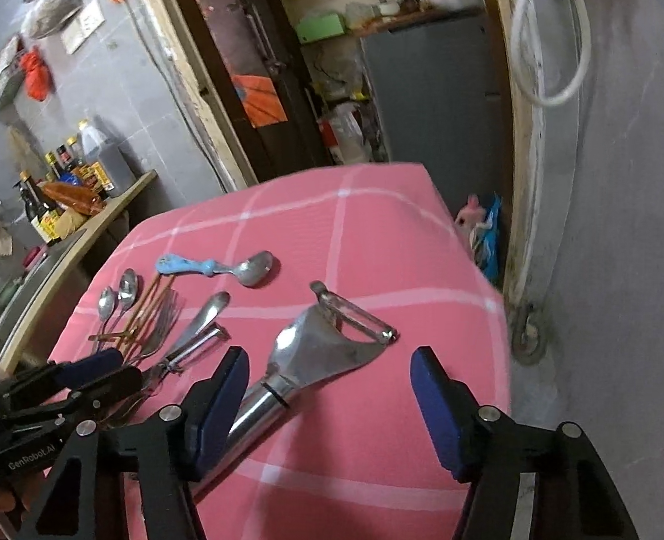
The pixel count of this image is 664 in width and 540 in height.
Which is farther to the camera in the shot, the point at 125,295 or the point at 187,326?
the point at 125,295

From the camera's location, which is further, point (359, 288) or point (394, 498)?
point (359, 288)

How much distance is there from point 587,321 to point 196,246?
0.80 meters

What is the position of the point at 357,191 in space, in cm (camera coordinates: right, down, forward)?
(2.1, -6.4, 24.6)

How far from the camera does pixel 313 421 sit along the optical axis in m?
0.13

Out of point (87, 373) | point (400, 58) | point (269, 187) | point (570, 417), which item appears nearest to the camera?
point (87, 373)

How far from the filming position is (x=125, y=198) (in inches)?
24.61

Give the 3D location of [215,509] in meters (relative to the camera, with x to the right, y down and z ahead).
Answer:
(-0.056, 0.116, 0.107)

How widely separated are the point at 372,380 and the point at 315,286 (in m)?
0.07

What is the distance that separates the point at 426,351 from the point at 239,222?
0.23m

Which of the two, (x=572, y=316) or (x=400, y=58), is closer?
(x=572, y=316)

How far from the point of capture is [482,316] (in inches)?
5.93

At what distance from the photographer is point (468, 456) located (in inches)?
2.42

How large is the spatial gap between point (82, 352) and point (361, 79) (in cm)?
180.8

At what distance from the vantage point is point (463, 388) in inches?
3.39

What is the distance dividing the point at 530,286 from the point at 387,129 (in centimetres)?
67.5

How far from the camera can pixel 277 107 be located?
1316 mm

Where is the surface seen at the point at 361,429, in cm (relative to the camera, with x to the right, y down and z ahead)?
(1.3, 7.0, 12.3)

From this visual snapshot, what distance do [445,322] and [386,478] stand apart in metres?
0.08

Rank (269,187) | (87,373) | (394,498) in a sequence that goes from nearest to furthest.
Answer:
(394,498), (87,373), (269,187)

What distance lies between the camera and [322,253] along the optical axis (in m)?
0.22

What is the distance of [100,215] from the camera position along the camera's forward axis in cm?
62.2

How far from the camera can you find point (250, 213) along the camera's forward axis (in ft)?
0.93
